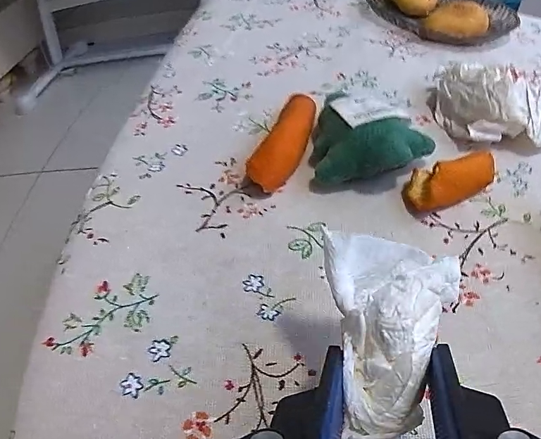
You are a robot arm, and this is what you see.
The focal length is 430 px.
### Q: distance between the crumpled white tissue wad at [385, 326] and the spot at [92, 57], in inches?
61.3 in

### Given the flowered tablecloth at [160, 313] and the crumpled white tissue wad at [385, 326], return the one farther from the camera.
the flowered tablecloth

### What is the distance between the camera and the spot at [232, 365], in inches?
5.9 in

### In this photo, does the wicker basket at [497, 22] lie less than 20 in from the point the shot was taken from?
yep

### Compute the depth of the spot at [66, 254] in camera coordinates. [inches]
7.6 in

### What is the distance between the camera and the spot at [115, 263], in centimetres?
18.6 cm

